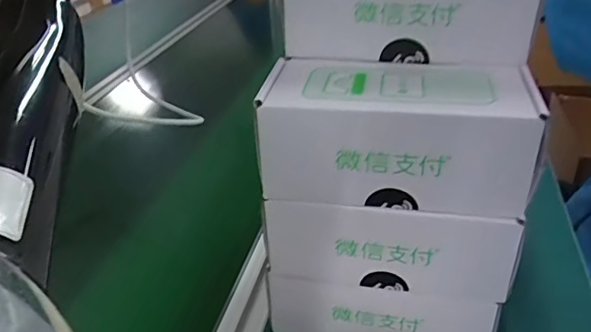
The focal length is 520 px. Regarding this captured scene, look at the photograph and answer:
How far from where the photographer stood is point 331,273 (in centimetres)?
41.2

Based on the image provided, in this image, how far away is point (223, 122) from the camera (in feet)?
1.86

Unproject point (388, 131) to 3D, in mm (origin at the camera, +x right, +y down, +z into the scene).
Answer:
(60, -22, 335)

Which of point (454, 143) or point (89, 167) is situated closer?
point (454, 143)

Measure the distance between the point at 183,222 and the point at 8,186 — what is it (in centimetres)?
52.8

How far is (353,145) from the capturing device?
347mm

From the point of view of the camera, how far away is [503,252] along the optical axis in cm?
36.7

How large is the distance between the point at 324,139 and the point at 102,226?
1.353ft

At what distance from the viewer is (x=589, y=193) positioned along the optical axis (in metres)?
0.90

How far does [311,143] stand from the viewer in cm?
35.3

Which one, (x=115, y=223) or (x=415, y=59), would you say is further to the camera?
(x=115, y=223)

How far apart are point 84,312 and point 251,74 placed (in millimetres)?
408

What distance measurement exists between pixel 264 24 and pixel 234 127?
0.499ft

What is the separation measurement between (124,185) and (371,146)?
386 millimetres

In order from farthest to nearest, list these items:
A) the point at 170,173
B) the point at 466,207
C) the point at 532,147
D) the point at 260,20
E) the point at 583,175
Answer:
the point at 583,175
the point at 170,173
the point at 260,20
the point at 466,207
the point at 532,147

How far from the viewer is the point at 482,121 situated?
0.32 metres

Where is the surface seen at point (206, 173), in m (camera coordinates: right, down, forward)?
(-0.105, 0.009, 0.612)

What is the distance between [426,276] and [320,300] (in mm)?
94

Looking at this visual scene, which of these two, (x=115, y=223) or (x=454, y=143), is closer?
(x=454, y=143)

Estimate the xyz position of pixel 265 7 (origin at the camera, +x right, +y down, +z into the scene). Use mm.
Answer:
(-25, -131, 427)

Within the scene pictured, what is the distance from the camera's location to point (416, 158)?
340 millimetres

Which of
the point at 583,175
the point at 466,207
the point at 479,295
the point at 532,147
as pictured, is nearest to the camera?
the point at 532,147

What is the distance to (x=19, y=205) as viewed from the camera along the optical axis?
0.12 meters
